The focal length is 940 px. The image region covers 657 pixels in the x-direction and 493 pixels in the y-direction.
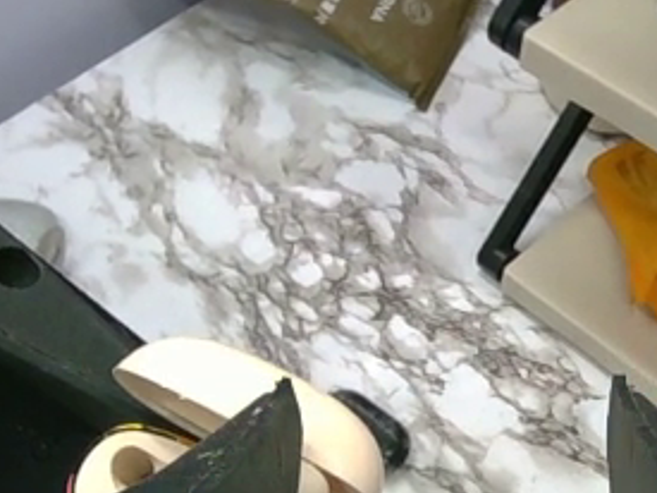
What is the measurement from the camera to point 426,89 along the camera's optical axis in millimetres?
776

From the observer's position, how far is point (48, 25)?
32.97 inches

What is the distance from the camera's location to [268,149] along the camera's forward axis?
2.512 ft

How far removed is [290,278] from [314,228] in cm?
4.8

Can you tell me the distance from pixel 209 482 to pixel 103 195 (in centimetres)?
66.7

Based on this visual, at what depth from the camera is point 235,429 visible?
0.423ft

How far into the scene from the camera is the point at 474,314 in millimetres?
651

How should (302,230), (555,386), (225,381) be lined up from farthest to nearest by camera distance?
(302,230) > (555,386) > (225,381)

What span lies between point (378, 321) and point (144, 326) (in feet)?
0.527

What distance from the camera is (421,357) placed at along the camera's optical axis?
0.633 metres

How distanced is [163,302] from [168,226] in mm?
69

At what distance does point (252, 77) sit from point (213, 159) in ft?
0.313

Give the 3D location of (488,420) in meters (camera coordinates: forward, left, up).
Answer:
(0.599, -0.104, -0.113)

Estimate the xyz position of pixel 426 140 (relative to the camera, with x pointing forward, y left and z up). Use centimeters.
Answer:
(75.6, -7.9, 8.5)

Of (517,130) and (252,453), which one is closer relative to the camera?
(252,453)

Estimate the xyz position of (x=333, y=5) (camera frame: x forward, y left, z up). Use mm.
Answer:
(763, -6, 190)

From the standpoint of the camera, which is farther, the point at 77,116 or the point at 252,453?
the point at 77,116

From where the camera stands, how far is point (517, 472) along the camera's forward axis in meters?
0.575

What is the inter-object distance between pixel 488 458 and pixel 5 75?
0.521m

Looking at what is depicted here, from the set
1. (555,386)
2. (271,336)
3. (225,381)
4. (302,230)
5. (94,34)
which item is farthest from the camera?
(94,34)

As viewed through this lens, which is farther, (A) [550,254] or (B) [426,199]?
(B) [426,199]

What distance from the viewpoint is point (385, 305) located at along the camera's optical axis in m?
0.663

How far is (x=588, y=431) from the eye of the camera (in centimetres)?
58.6
